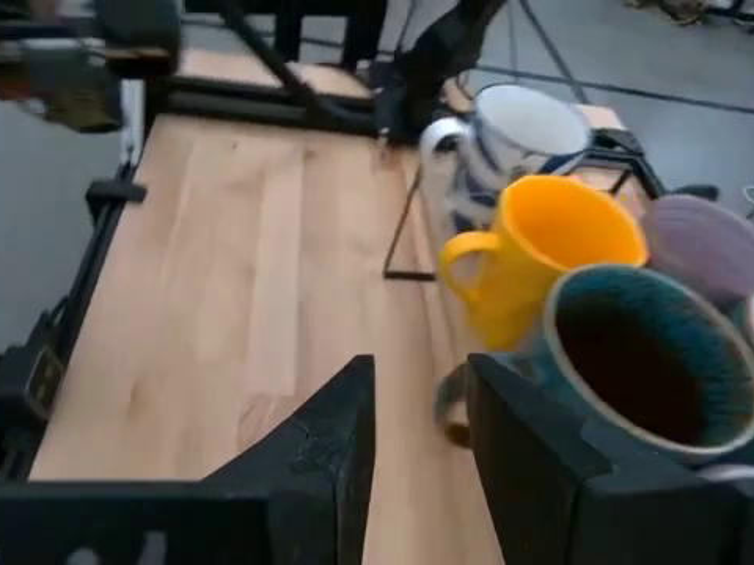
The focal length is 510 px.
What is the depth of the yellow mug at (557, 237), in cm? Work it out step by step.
Physical span ≈ 11.4 cm
Endpoints: (463, 298), (615, 200)
Span in the image = √((615 − 463)² + (298 − 200)²) = 181 px
Distance = focal length × physical span ÷ span in the image = 510 × 11.4 ÷ 181 = 32.1 cm
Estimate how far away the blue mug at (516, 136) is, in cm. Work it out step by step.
Physical span ≈ 9.6 cm
Endpoints: (454, 177), (567, 103)
Span in the image = √((567 − 454)² + (177 − 103)²) = 135 px
Distance = focal length × physical span ÷ span in the image = 510 × 9.6 ÷ 135 = 36.3 cm
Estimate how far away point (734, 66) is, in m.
3.626
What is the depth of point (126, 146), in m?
0.611
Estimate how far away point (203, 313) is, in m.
0.499
